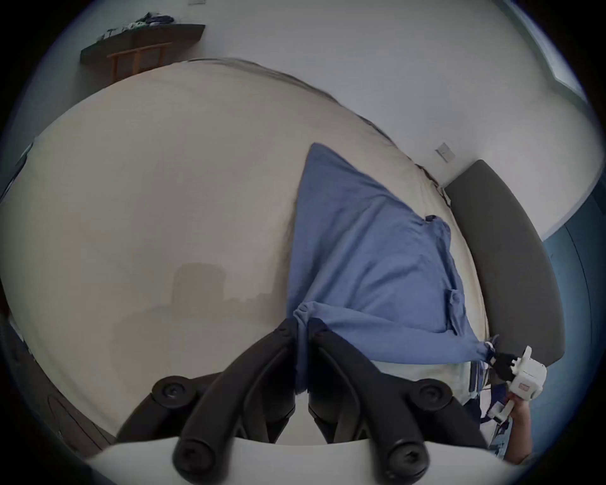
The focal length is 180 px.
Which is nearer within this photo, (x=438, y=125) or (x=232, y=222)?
(x=232, y=222)

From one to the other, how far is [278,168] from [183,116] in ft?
0.822

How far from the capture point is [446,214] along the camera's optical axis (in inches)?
34.52

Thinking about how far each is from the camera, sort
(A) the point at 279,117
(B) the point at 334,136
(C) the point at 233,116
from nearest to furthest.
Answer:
1. (C) the point at 233,116
2. (A) the point at 279,117
3. (B) the point at 334,136

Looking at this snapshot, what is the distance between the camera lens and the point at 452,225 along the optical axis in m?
0.846

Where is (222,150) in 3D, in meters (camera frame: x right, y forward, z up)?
(-0.137, 0.257, 0.156)

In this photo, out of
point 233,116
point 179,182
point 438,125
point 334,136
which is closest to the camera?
point 179,182

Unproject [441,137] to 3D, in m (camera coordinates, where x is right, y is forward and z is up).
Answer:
(1.015, 0.908, 0.778)

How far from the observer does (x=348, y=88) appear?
0.841 meters

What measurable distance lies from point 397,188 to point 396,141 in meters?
0.833

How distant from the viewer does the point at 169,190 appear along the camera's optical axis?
0.600 feet

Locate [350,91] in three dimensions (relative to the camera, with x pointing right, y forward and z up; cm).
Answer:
(30.1, 85.7, 97.6)

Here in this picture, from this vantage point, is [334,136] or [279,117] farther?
[334,136]

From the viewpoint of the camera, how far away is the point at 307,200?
280mm

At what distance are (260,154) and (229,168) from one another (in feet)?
0.241

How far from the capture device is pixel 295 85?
0.739 meters

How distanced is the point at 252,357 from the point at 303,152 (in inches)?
15.30

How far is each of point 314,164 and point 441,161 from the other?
137.8 centimetres

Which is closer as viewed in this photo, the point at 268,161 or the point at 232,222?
the point at 232,222

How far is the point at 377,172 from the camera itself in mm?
518

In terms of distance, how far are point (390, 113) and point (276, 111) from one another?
0.962 meters

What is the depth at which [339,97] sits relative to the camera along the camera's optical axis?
35.75 inches

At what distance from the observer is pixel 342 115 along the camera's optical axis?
29.76 inches
